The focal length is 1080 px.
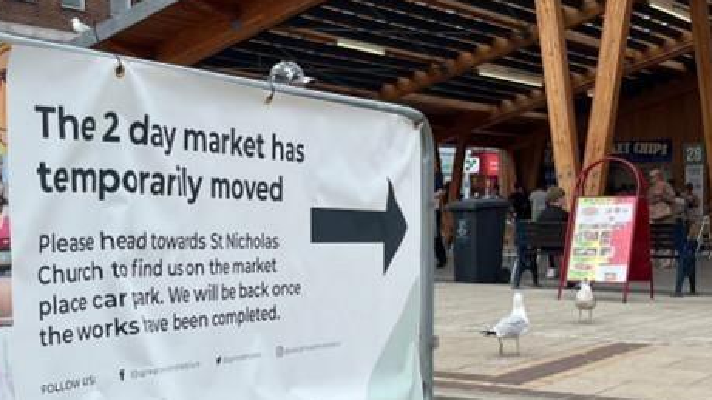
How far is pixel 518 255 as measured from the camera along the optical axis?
45.4ft

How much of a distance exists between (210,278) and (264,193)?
373 mm

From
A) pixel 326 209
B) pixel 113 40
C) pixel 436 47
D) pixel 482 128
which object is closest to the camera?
pixel 326 209

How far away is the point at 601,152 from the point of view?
1473 cm

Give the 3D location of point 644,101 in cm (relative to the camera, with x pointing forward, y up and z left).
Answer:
(3026, 266, -786)

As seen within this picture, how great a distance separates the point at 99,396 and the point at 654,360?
642 cm

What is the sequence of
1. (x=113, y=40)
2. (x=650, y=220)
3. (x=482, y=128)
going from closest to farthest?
(x=650, y=220), (x=113, y=40), (x=482, y=128)

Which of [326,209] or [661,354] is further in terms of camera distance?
[661,354]

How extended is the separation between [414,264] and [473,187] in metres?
20.1

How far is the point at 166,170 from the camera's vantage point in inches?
117

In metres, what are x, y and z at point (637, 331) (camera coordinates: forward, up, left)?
(10.28, -1.24, -2.64)

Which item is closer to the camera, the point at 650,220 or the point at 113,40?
the point at 650,220

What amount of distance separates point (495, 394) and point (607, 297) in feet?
23.3

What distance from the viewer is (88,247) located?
2728mm

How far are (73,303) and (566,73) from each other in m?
14.0

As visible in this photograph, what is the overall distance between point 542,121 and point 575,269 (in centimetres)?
1911

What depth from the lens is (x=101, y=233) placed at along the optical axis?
9.06 feet

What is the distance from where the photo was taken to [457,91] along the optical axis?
28169 millimetres

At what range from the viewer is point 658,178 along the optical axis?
16218 mm

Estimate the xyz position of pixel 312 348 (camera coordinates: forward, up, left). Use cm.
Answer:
(357, -49, 14)

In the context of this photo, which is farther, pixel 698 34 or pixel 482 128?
pixel 482 128

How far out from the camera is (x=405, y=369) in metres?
4.07

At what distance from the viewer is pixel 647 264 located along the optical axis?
1299cm
